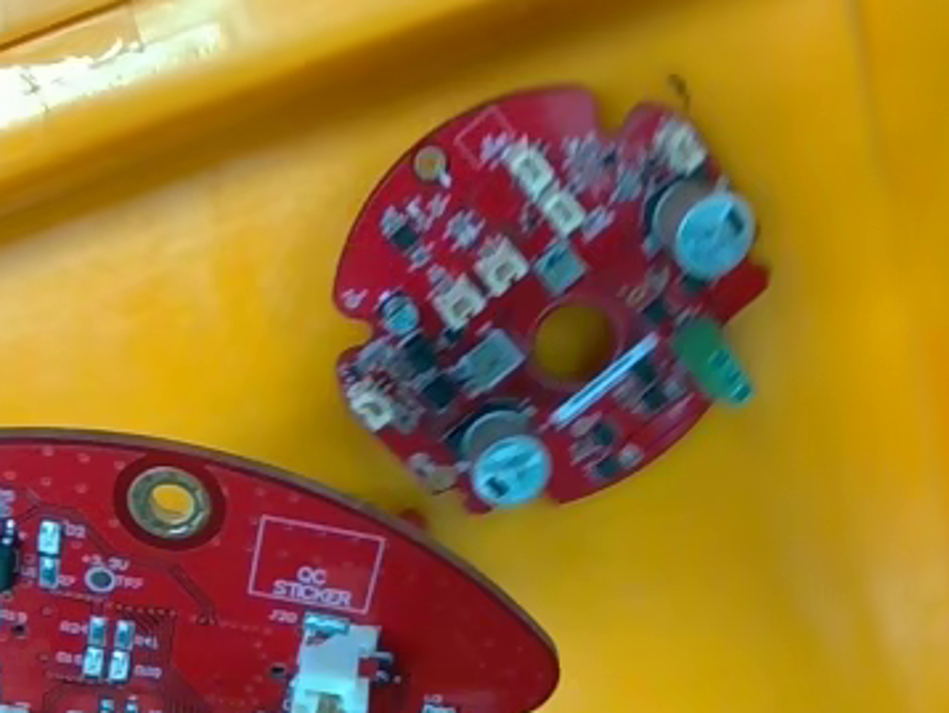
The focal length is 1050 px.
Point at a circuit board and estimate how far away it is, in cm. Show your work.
Pixel: (457, 271)
Edge pixels: (359, 417), (724, 176)
Size in pixels = sqrt((724 - 359)**2 + (417 - 176)**2) = 437 px
Actual size ~ 9.0 cm
Depth = focal length * actual size / size in pixels = 1050 * 9.0 / 437 = 21.6 cm
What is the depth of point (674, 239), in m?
0.21
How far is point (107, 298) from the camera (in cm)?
21.6
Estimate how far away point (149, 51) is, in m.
0.14
